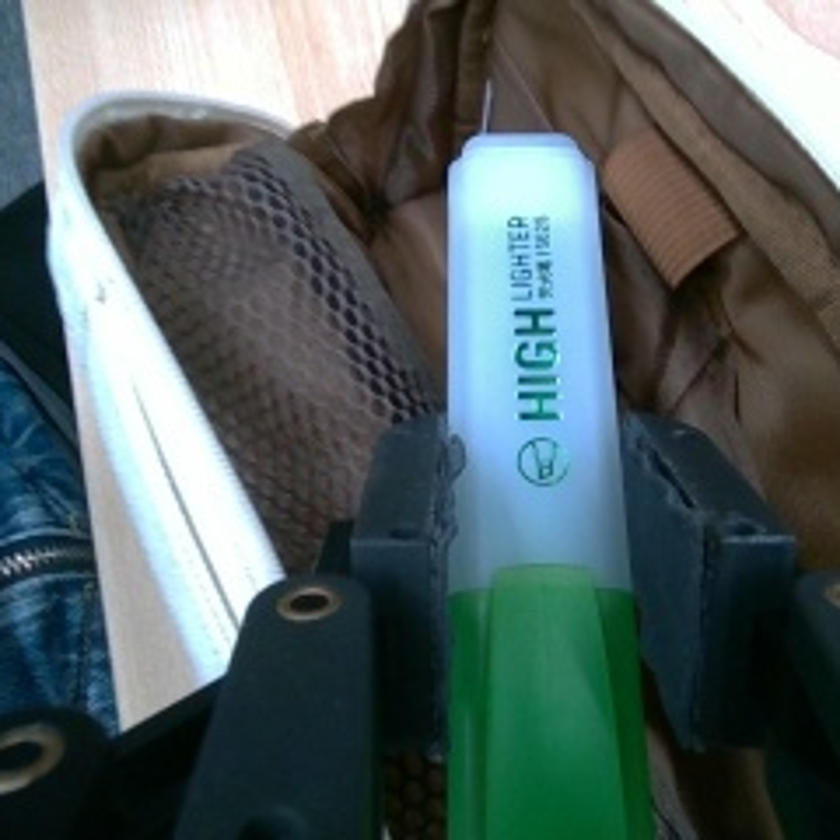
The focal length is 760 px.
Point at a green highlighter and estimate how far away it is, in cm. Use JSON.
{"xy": [547, 757], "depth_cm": 7.1}
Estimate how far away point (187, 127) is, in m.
0.16
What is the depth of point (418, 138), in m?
0.19
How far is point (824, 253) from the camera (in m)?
0.10
